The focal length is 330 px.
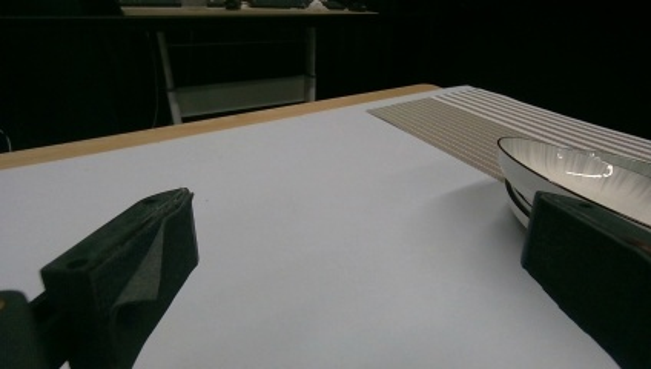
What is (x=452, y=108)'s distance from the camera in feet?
1.815

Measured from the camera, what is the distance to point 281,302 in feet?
0.715

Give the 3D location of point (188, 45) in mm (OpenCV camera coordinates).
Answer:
(-599, -610, 1456)

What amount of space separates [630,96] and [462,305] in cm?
87.4

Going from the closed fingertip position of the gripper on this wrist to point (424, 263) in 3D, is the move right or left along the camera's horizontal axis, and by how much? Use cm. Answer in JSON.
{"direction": "right", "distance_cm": 6.6}

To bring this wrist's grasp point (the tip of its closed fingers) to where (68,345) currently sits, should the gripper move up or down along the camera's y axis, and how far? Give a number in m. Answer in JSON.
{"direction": "down", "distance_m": 0.021}

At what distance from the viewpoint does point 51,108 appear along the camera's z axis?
1.391 meters

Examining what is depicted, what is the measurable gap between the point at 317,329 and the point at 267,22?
123.9 centimetres

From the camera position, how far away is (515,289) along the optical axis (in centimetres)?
23.6

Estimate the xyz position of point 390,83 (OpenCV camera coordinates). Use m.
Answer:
(0.305, -0.458, 1.521)

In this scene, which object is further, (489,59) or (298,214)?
(489,59)

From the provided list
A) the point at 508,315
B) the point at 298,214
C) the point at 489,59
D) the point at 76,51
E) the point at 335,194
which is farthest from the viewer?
the point at 76,51

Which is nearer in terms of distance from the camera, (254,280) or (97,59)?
(254,280)

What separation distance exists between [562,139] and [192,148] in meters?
0.498

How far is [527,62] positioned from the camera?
100.7cm

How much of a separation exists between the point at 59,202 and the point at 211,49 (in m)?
1.425

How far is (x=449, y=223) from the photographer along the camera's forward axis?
29.8 centimetres

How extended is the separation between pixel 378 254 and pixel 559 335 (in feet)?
0.407

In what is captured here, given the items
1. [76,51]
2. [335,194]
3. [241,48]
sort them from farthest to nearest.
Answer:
[241,48] > [76,51] > [335,194]

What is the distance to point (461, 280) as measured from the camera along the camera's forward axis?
9.49 inches

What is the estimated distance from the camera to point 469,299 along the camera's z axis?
0.744ft

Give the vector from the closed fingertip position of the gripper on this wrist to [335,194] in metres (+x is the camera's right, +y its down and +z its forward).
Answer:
(0.001, 0.004, 0.217)

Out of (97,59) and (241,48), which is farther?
(241,48)

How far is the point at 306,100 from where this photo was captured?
1.871m

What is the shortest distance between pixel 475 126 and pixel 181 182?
405mm

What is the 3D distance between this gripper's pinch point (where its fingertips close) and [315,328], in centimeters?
12.2

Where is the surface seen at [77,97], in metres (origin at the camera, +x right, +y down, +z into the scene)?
(-1.038, -0.363, 1.387)
